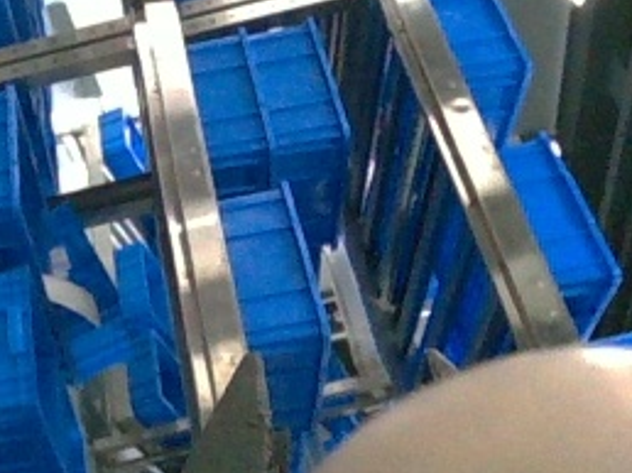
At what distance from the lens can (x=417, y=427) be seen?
87mm

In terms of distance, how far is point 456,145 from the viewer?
1937 millimetres

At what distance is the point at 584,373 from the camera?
8.6cm

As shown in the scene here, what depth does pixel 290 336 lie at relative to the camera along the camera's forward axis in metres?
1.799

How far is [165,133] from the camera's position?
6.555 feet

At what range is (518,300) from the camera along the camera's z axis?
1.766 meters

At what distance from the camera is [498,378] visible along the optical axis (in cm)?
8.9

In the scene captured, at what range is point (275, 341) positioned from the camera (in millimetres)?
1778
